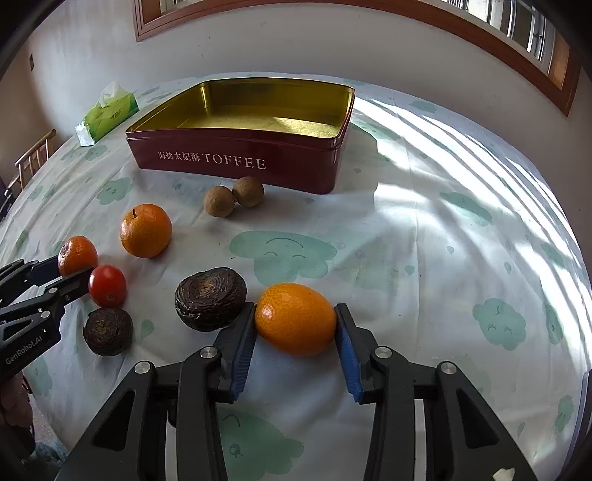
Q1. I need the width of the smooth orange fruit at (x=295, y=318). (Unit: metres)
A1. 0.038m

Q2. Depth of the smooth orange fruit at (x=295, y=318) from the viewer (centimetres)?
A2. 9.6cm

